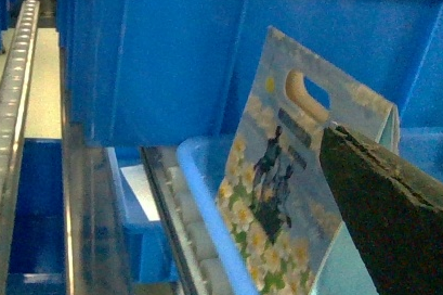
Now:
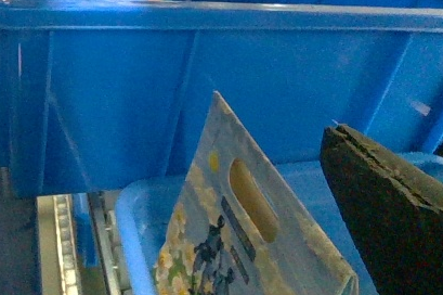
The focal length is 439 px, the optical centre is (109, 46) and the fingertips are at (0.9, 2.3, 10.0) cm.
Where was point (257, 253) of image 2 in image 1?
[312, 137]
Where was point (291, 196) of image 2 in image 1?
[340, 74]
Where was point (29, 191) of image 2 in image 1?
[101, 139]
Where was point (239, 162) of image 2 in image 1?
[294, 72]
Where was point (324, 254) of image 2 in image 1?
[369, 102]
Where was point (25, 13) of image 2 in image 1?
out of view
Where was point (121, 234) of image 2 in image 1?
[184, 173]
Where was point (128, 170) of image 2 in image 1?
[186, 127]
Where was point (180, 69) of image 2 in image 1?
[233, 26]
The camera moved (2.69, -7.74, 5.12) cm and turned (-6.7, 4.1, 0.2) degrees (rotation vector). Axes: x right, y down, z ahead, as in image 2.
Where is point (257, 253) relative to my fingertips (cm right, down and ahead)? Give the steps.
Same point in image 1: (312, 137)
Lens distortion: small
With the camera's turn undone = (312, 137) rotated by (6.7, -4.1, -0.2) degrees = (272, 82)
Shift in y = 82 - 253 = -171 px
Pixels from centre = 82 - 46 = 36 px
Depth = (focal length × move down - pixels from centre × move ahead) / shift = (439 × (-7.74) - 36 × 5.12) / (-171) = (-3397.86 - 184.32) / (-171) = -3582.18 / (-171) = 20.9 cm
Right of the camera = (x - centre x) × depth / focal length = (257 - 109) × 20.9 / 439 = 7.0 cm
Down from the camera = (y - centre y) × depth / focal length = (253 - 46) × 20.9 / 439 = 9.9 cm
Offset = (right, down, depth) - fingertips = (7.0, 9.9, 20.9) - (0.9, 2.3, 10.0) = (6.1, 7.6, 10.9) cm
If I closed now, would that point be between the fingertips? no
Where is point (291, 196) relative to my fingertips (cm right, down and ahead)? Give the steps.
Same point in image 1: (340, 74)
Lens distortion: small
With the camera's turn undone = (340, 74) rotated by (6.7, -4.1, -0.2) degrees = (301, 22)
Shift in y = 22 - 196 = -174 px
Pixels from centre = 22 - 46 = -24 px
Depth = (focal length × move down - pixels from centre × move ahead) / shift = (439 × (-7.74) - (-24) × 5.12) / (-174) = (-3397.86 - (-122.88)) / (-174) = -3274.98 / (-174) = 18.8 cm
Right of the camera = (x - centre x) × depth / focal length = (291 - 109) × 18.8 / 439 = 7.8 cm
Down from the camera = (y - centre y) × depth / focal length = (196 - 46) × 18.8 / 439 = 6.4 cm
Offset = (right, down, depth) - fingertips = (7.8, 6.4, 18.8) - (0.9, 2.3, 10.0) = (6.9, 4.1, 8.8) cm
If I closed now, would that point be between the fingertips? no
